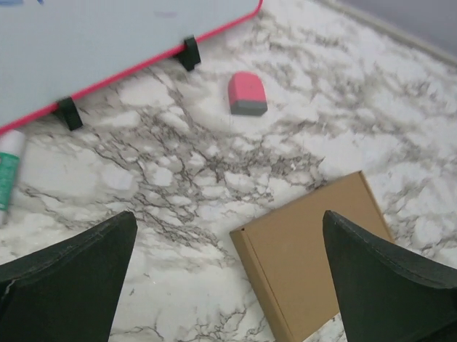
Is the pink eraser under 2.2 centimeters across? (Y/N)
N
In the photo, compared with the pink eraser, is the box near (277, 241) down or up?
down
